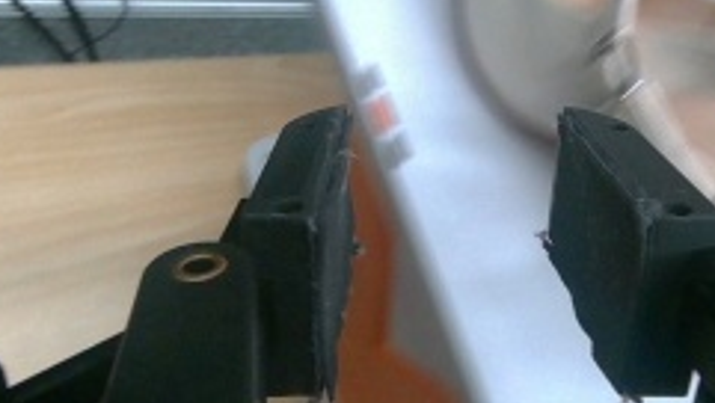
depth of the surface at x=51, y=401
About 0.066 metres

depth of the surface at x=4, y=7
About 1.109 metres

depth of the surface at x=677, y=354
About 0.078 metres

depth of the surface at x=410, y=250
About 0.179 metres

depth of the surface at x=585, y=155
About 0.088 metres

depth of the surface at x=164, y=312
About 0.066 metres

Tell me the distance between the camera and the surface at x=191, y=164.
About 0.365 metres

